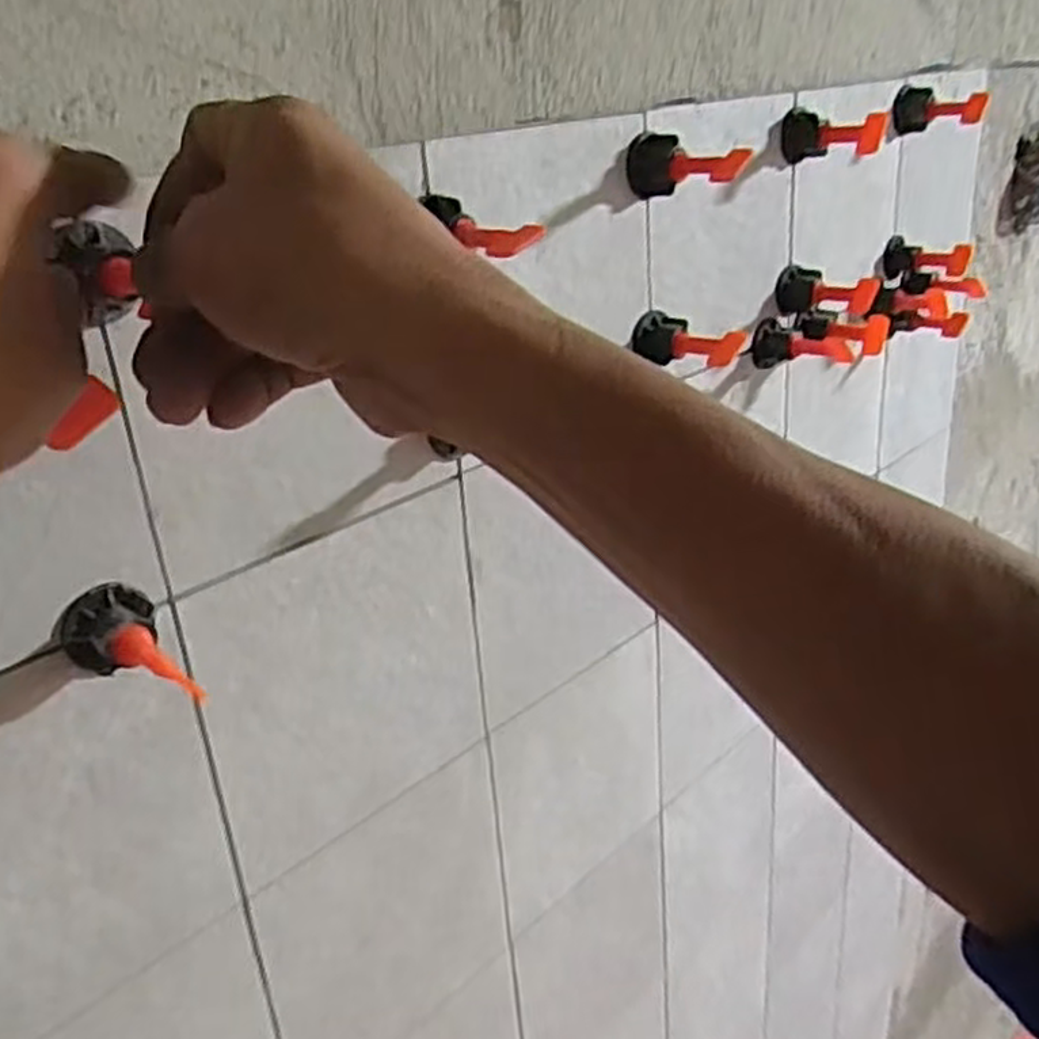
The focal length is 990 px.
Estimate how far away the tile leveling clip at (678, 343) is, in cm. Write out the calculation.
Endpoints: (632, 331), (738, 356)
Real size ≈ 6.0 cm
Size in pixels = √((738 - 632)² + (356 - 331)²) = 109 px
Distance from the camera = focal length × real size / size in pixels = 990 × 6.0 / 109 = 54.5 cm
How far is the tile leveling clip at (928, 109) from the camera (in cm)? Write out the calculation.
Endpoints: (891, 107), (983, 115)
Real size ≈ 6.5 cm
Size in pixels = √((983 - 891)² + (115 - 107)²) = 92 px
Distance from the camera = focal length × real size / size in pixels = 990 × 6.5 / 92 = 69.9 cm
